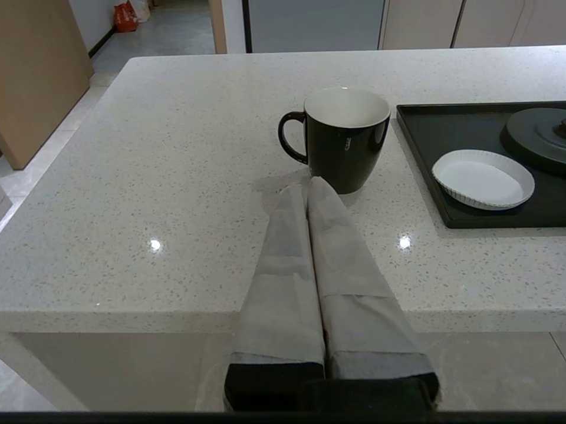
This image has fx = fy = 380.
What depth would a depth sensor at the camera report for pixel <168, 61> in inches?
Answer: 30.6 in.
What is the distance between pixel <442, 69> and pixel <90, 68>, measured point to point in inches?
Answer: 117.7 in.
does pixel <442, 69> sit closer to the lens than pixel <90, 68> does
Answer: Yes.
